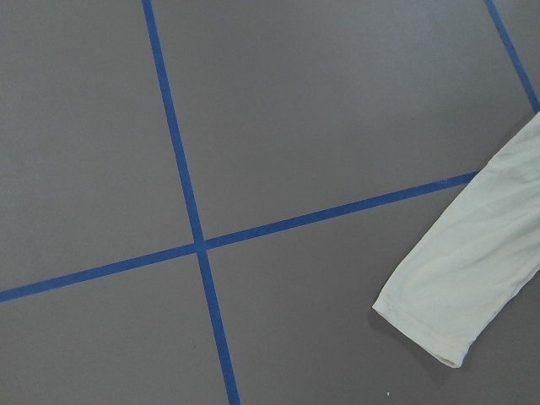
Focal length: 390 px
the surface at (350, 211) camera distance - 41 cm
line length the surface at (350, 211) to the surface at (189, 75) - 23 cm
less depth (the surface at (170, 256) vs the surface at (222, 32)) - The surface at (170, 256)
